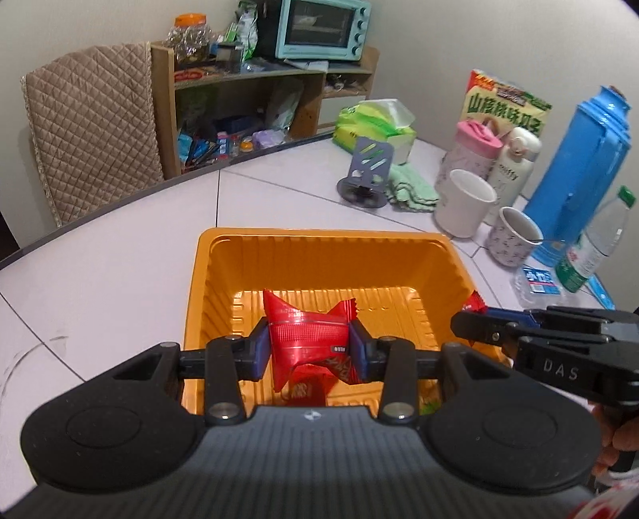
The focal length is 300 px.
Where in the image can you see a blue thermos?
[578, 175]

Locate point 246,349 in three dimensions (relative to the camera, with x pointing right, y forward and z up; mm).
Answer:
(-24, 102, -35)

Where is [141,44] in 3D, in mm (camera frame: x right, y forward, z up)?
(-517, 627, 631)

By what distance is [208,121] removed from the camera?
1111 mm

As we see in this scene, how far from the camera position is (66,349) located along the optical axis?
222 mm

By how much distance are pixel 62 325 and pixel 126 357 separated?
0.10 metres

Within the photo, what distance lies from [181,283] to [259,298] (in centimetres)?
9.2

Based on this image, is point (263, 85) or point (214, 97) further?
point (263, 85)

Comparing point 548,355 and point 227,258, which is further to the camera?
point 227,258

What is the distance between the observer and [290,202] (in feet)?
1.44

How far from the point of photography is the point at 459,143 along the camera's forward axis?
1.501ft

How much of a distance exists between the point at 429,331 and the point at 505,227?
0.21 meters

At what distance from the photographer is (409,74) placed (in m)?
1.04

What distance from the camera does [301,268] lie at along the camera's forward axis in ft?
1.03

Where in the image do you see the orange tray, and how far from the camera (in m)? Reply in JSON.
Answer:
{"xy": [319, 239], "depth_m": 0.298}

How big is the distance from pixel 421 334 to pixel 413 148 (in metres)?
0.52

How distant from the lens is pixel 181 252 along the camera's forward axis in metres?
0.34

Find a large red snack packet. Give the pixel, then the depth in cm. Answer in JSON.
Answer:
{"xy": [307, 337], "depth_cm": 13.6}

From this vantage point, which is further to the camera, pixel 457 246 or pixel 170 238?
pixel 457 246

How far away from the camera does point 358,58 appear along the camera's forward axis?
3.670 ft
